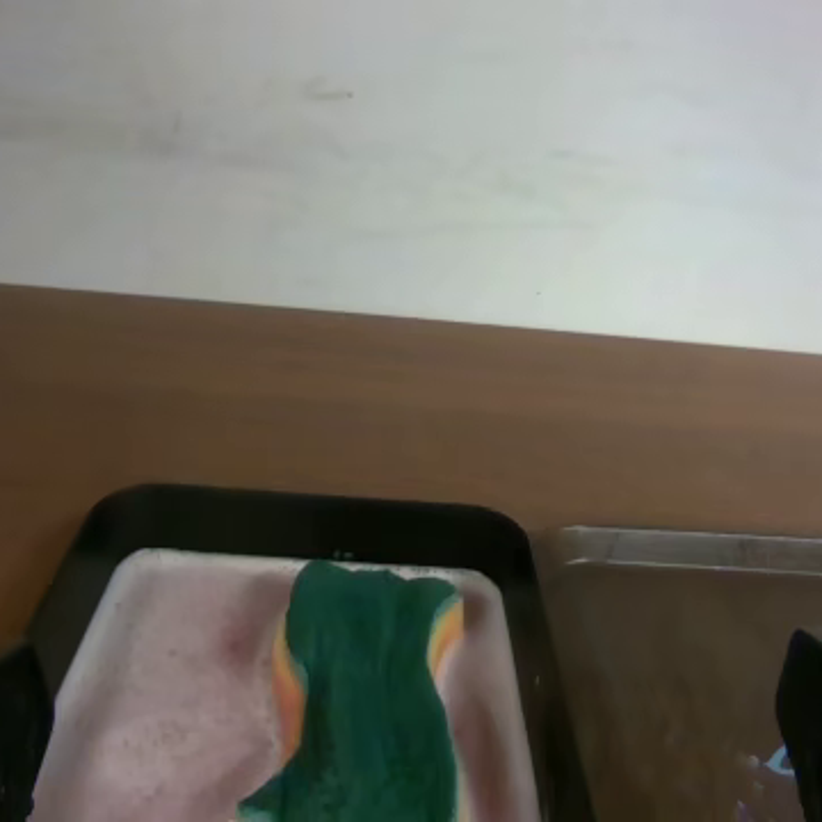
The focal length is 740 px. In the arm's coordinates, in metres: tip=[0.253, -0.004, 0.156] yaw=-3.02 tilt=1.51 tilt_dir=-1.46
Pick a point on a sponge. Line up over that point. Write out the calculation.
Sponge: at (368, 631)
Going straight down, the gripper lands: below the picture
Offset right in the picture ≈ -0.004 m
Offset up in the picture ≈ 0.135 m
Picture right, in the arm's axes = (cos(yaw), sin(yaw)) = (cos(-3.02), sin(-3.02)) = (-0.993, -0.121)
Picture up, in the arm's axes = (-sin(yaw), cos(yaw)) = (0.121, -0.993)
Move = offset right × picture right + offset up × picture up = -0.004 × (-0.993, -0.121) + 0.135 × (0.121, -0.993) = (0.020, -0.134) m
New position = tip + move = (0.253, -0.004) + (0.020, -0.134) = (0.273, -0.138) m
Distance to move = √(0.020² + (-0.134)²) = 0.135 m
Already lined up (within 0.02 m)? 0.135 ≥ 0.02, so no
